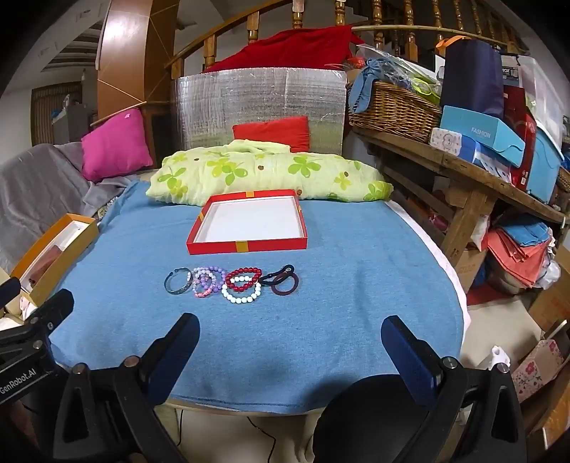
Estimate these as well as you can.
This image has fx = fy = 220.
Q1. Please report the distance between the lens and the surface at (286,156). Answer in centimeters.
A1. 68.4 cm

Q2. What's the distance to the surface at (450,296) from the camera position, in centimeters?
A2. 37.3 cm

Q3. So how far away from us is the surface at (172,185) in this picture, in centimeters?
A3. 62.8 cm

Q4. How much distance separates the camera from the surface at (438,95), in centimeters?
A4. 61.4 cm

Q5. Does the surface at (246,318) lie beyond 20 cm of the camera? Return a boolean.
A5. true

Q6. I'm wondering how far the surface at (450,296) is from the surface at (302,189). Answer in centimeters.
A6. 51.3 cm

